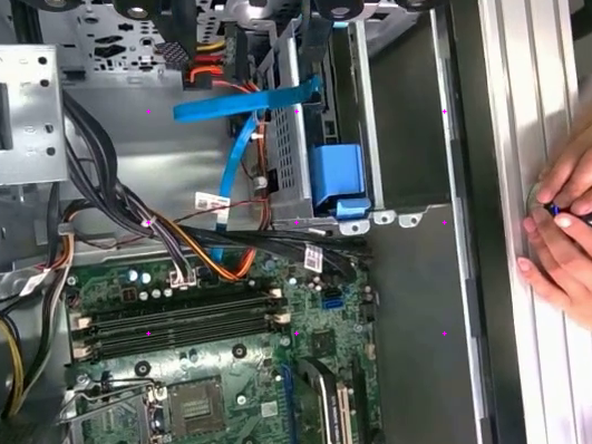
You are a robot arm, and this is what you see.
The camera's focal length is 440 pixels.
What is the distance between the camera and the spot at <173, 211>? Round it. 36cm
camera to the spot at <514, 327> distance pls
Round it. 25cm
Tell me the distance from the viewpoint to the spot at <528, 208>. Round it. 47cm
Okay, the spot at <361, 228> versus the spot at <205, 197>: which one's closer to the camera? the spot at <361, 228>
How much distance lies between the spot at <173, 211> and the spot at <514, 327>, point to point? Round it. 25cm
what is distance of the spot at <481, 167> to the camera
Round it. 24cm
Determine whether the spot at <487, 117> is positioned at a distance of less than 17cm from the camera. nope
